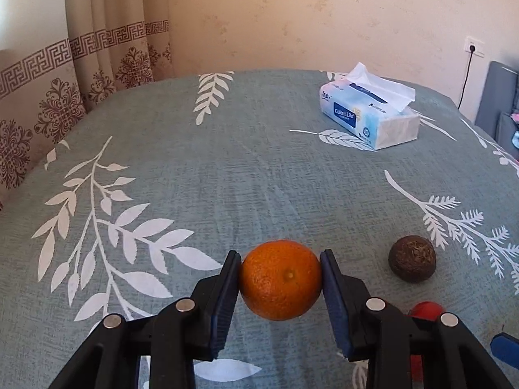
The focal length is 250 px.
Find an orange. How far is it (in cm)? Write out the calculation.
Location: (281, 272)
Edges: (239, 280), (321, 280)
Span in the image = 321 - 239 = 82 px
True span ~ 3.7 cm
Depth = focal length * true span / span in the image = 250 * 3.7 / 82 = 11.3 cm
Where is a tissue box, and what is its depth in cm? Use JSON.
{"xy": [361, 111], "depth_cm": 29.2}
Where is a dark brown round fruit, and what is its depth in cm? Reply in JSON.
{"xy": [411, 259], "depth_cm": 16.2}
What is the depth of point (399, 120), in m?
0.28
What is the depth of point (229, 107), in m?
0.37
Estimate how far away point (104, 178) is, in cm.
24.1
